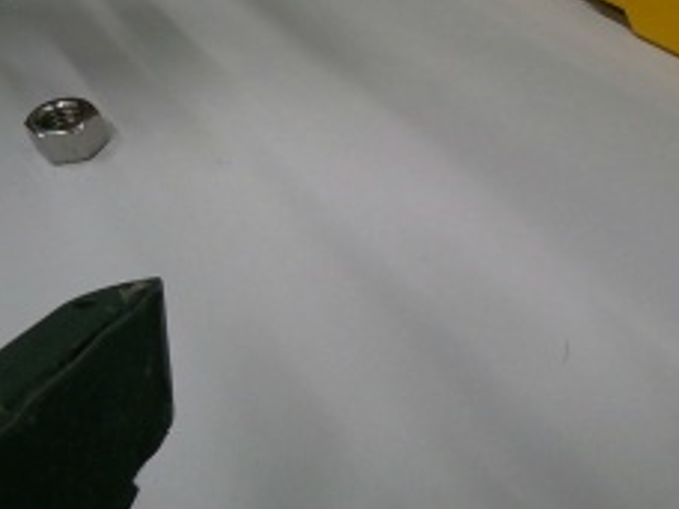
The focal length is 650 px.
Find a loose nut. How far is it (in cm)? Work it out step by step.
Pixel: (64, 129)
Edges: (39, 152), (95, 107)
Span in pixels = sqrt((95 - 39)^2 + (152 - 107)^2) = 72 px
Actual span: about 2.3 cm
Depth = focal length * actual span / span in pixels = 650 * 2.3 / 72 = 20.8 cm
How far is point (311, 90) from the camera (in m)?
0.246
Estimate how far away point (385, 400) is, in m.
0.155
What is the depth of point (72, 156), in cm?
21.3
